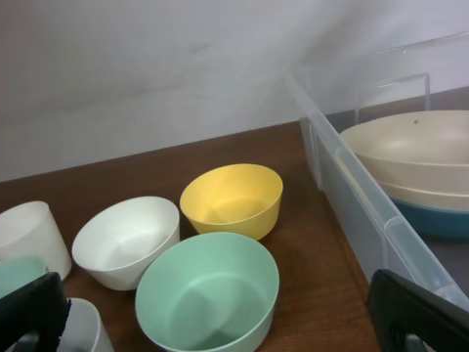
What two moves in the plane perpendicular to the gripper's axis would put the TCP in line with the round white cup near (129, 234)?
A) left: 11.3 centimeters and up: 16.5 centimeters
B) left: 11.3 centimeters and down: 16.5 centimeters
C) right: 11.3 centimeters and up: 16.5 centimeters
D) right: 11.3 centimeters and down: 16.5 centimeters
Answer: B
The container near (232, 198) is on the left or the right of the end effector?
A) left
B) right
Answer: B
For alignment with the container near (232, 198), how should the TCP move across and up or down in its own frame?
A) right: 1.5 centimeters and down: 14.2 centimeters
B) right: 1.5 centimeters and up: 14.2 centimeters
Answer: A
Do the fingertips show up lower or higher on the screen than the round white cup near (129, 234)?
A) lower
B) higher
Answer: A
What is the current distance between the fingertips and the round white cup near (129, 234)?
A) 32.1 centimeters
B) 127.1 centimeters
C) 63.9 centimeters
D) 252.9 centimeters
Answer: A
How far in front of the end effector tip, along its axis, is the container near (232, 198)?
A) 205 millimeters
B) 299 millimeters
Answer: B
